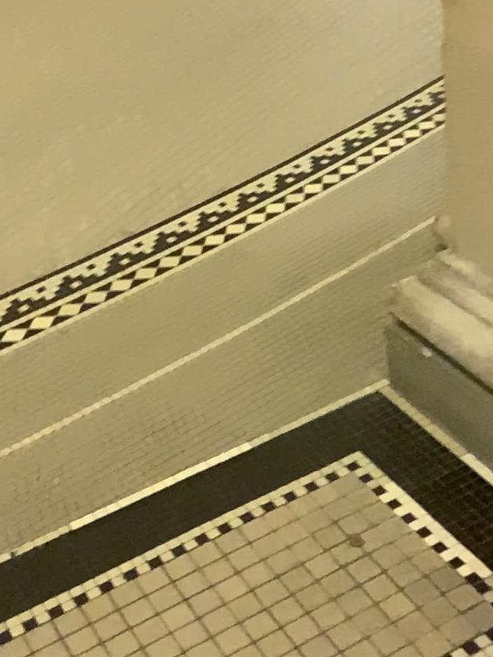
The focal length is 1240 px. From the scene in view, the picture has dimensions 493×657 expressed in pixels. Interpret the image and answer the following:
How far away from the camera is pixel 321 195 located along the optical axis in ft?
9.63

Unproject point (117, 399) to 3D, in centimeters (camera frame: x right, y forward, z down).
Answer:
(-24, 233, 13)

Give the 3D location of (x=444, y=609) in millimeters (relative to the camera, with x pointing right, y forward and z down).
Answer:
(280, 1779, 395)

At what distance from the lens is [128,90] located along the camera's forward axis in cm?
367

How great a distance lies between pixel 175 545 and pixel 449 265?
645 mm

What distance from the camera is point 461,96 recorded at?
6.08 feet

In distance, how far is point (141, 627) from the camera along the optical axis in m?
1.84

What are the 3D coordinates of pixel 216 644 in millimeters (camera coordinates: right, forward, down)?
(-39, 1791, 439)

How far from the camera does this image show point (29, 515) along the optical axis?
2.08 metres

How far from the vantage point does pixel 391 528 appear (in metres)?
1.94

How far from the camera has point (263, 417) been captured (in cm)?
223

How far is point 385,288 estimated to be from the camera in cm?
251

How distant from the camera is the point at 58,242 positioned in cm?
290
